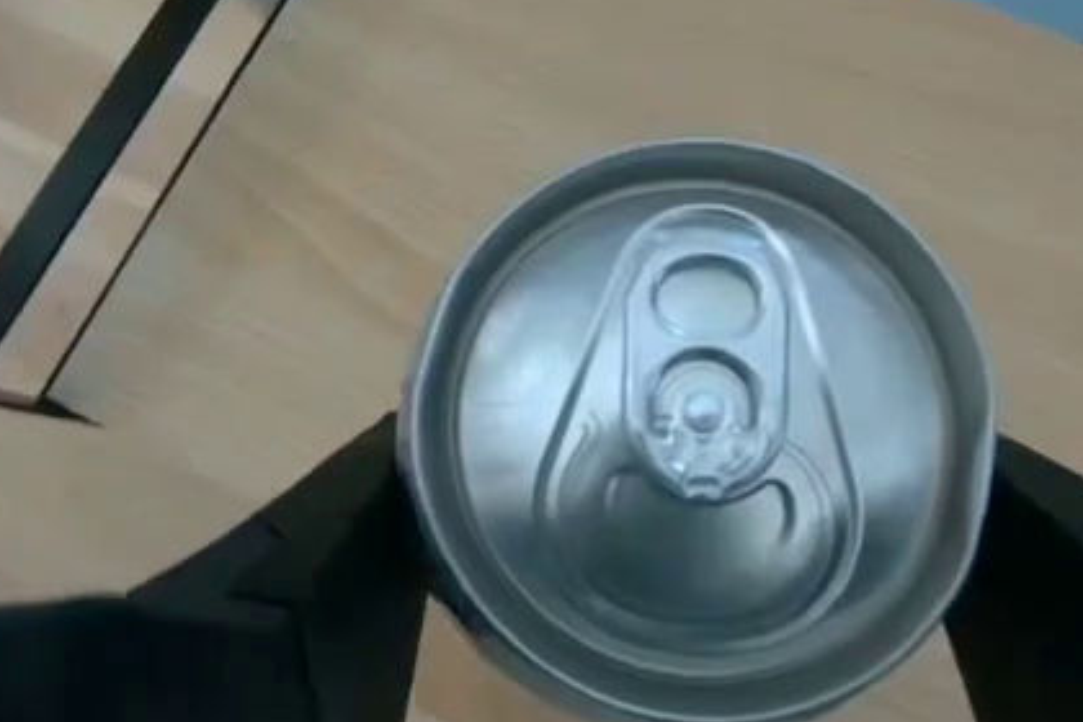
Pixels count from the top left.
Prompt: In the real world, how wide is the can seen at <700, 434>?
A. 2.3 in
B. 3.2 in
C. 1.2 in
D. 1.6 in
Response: A. 2.3 in

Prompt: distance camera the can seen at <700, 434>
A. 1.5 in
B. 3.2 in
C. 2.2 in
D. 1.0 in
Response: B. 3.2 in

